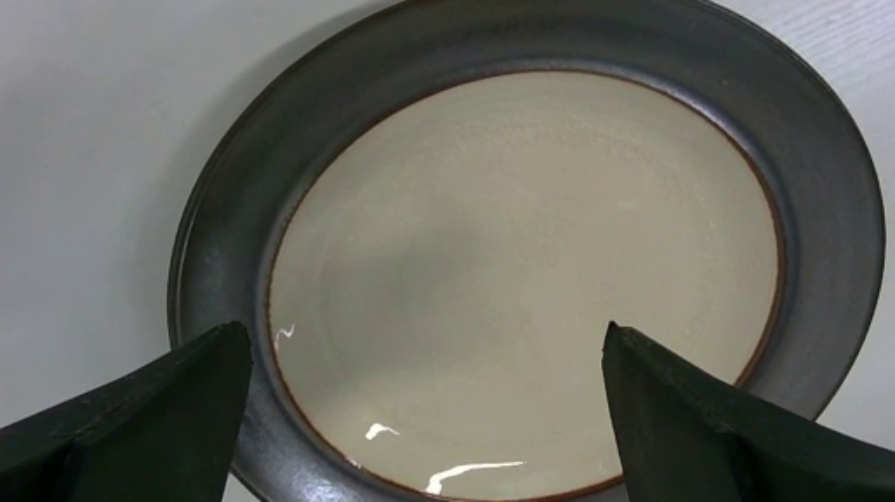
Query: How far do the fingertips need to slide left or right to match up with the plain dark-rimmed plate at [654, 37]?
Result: right: 0.059 metres
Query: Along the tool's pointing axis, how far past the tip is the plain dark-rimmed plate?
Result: around 0.074 metres
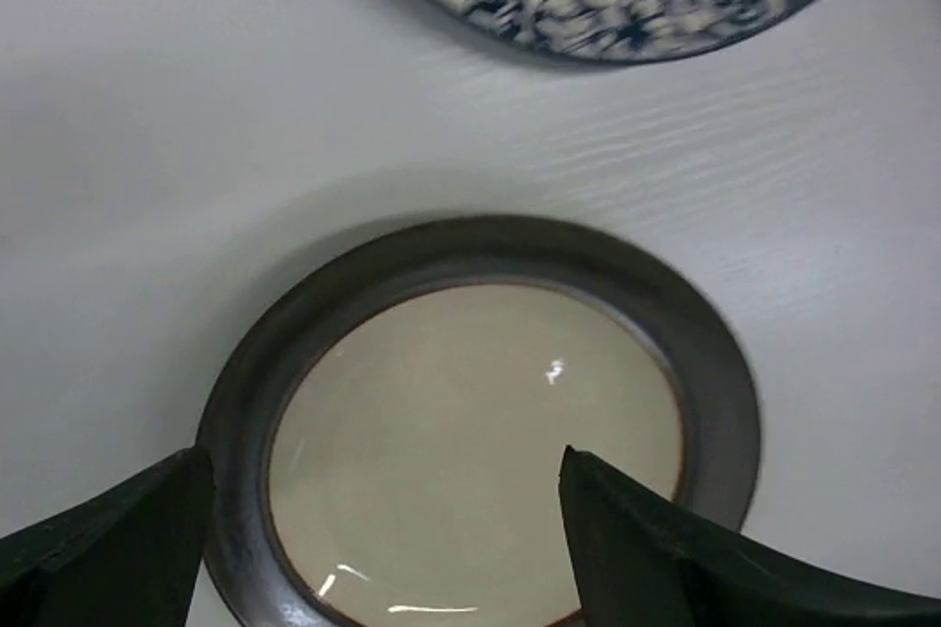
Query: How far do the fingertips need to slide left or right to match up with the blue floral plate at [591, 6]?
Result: right: 0.064 metres
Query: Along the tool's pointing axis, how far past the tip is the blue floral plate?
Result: around 0.148 metres
